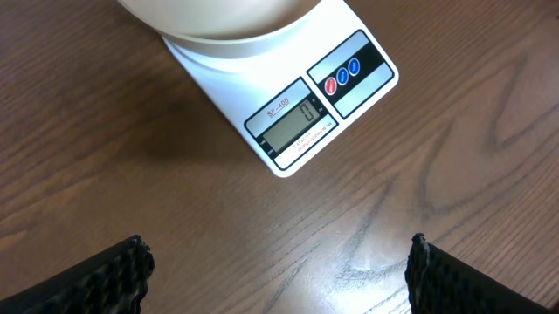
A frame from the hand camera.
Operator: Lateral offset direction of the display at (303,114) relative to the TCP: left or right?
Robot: right
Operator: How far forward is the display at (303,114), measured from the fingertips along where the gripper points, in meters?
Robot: roughly 0.173 meters
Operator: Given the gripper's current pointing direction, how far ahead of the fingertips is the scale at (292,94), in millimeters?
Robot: roughly 179 millimeters
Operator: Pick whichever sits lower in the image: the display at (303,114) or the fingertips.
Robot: the fingertips
